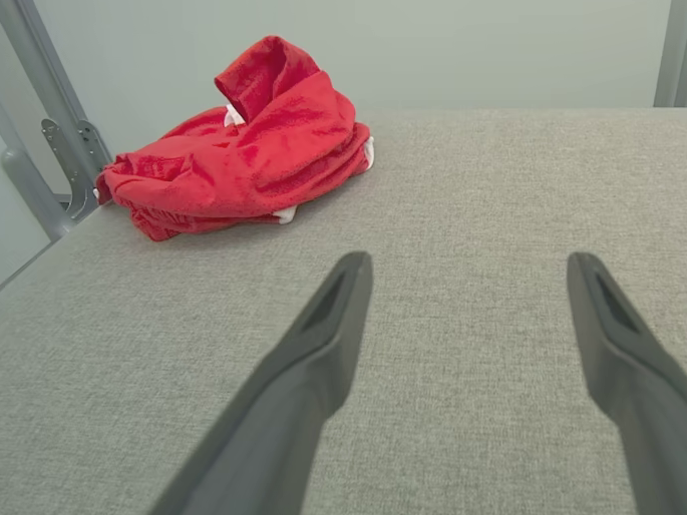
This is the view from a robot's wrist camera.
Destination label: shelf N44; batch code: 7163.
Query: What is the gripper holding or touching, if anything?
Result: The gripper isn't holding anything, as there is nothing between its fingers.
Query: Where along the depth axis is the surface at (528, 286), counting from the camera? Give it in millimetres. Answer in a sentence.
Result: Seen from the camera, the surface at (528, 286) lies at a depth of 229 mm.
Query: Need the closer of the crumpled garment located at (243, 150) and the surface at (208, 113) to the camera. Answer in a sentence.
Result: In the depth comparison of the crumpled garment located at (243, 150) and the surface at (208, 113), the closer one is the crumpled garment located at (243, 150).
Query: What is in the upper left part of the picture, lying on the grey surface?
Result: It is a crumpled piece of soft red fabric with some white edging.
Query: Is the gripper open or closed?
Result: The gripper is open, with its two fingers spread apart.
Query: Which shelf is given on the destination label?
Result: The destination label gives shelf N44.
